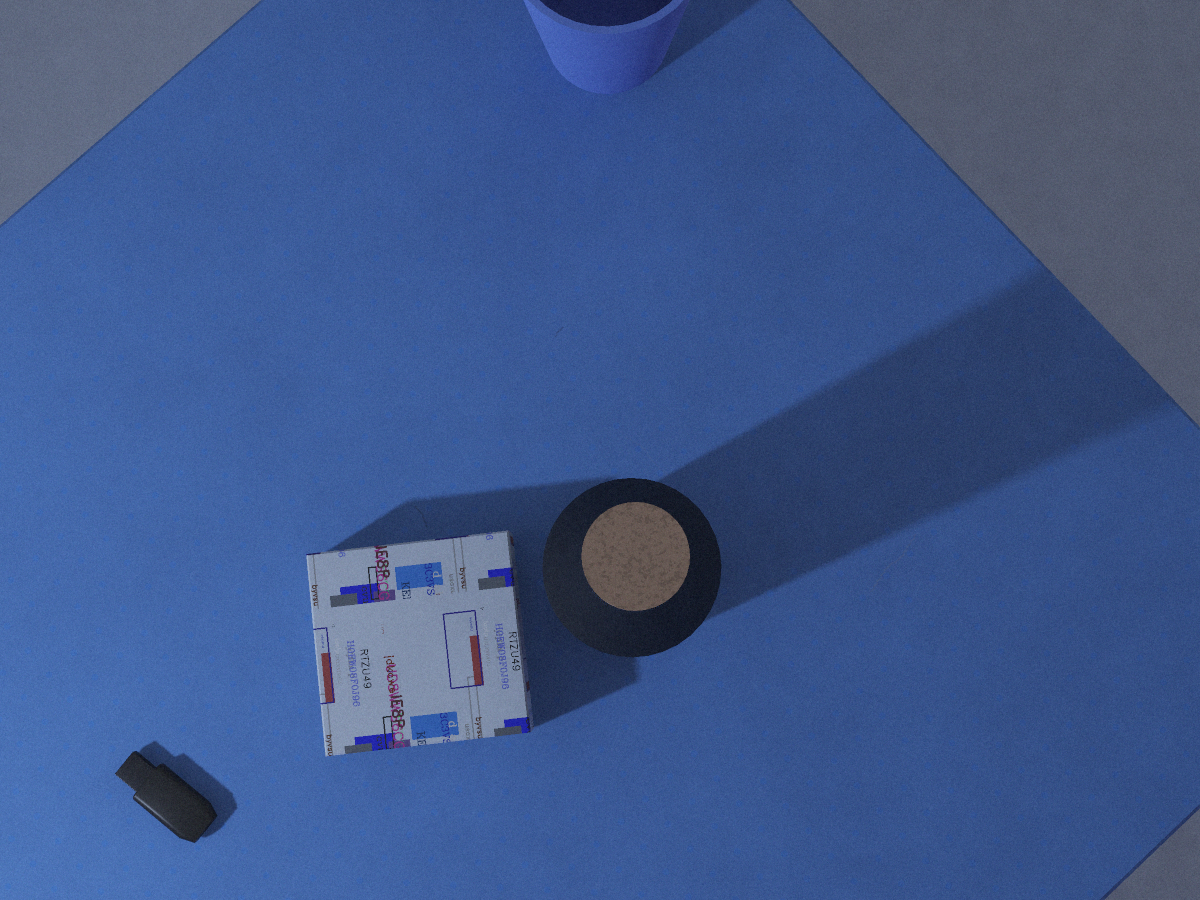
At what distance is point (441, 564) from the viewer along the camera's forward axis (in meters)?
0.640

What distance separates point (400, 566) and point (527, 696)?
74 mm

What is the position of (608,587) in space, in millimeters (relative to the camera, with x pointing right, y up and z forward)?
(2, -38, 435)

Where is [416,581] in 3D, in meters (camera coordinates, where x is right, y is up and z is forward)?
(-0.074, -0.053, 0.639)

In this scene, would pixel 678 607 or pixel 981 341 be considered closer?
pixel 678 607

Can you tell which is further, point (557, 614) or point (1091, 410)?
point (1091, 410)

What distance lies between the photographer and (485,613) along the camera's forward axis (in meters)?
0.638

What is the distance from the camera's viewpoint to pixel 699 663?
0.661m

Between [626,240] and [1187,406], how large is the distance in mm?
1020

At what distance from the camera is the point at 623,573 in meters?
0.435

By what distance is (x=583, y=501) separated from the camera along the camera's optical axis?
52.2 centimetres

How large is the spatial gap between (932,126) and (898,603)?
39.43 inches

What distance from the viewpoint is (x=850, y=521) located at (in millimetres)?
667

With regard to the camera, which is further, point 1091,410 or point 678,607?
point 1091,410

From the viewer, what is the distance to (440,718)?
2.077 ft

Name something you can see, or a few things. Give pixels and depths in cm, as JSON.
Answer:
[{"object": "bottle", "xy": [631, 567], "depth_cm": 43.5}, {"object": "box", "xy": [419, 643], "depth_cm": 63.6}]

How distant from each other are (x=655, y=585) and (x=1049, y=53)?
1291 millimetres

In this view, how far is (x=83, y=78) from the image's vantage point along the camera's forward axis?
1.578 metres
